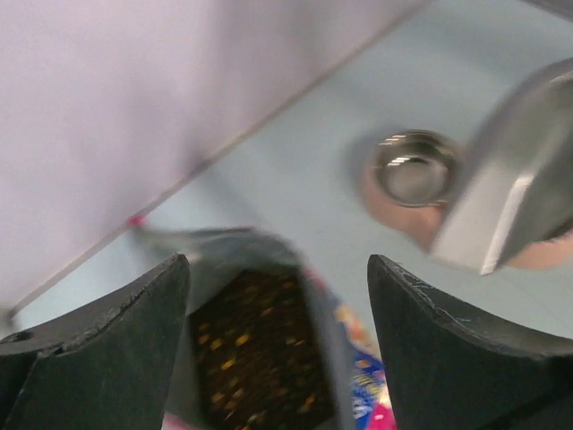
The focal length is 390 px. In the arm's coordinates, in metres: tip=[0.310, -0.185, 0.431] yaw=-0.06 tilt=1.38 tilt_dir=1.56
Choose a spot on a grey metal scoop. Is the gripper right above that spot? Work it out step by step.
Grey metal scoop: pixel (560, 136)
Going straight down, the gripper lands at: (362, 374)
Gap right in the image ≈ 0.145 m
Gap up in the image ≈ 0.082 m
Image right, in the arm's axes = (cos(yaw), sin(yaw)) = (cos(-0.06), sin(-0.06)) = (0.998, -0.060)
Image up, in the arm's axes = (-sin(yaw), cos(yaw)) = (0.060, 0.998)
Move = gap right × image right + gap up × image up = 0.145 × (0.998, -0.060) + 0.082 × (0.060, 0.998) = (0.150, 0.073) m
Goal = tip + move = (0.310, -0.185) + (0.150, 0.073) = (0.460, -0.112) m
Distance to move = √(0.150² + 0.073²) = 0.167 m
Lined up (within 0.02 m)? 0.167 ≥ 0.02, so no
